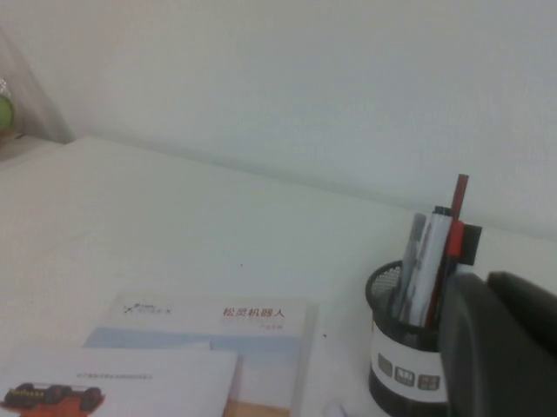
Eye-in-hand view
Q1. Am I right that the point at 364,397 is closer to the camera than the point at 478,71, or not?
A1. yes

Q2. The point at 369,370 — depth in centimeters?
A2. 47.6

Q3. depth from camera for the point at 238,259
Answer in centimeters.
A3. 65.8

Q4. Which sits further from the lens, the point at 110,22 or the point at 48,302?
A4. point at 110,22

